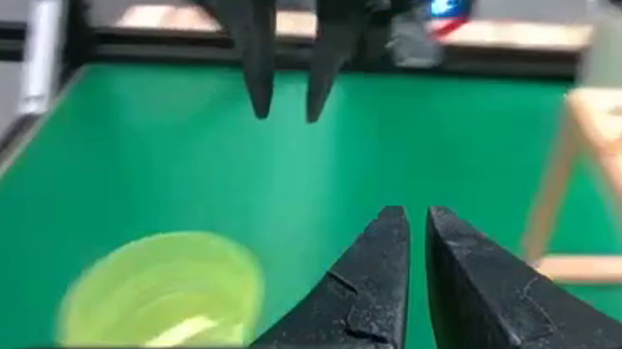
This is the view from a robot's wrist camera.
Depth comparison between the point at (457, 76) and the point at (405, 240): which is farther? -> the point at (457, 76)
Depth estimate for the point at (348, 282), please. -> 7.4 centimetres
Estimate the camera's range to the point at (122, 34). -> 79.5 centimetres
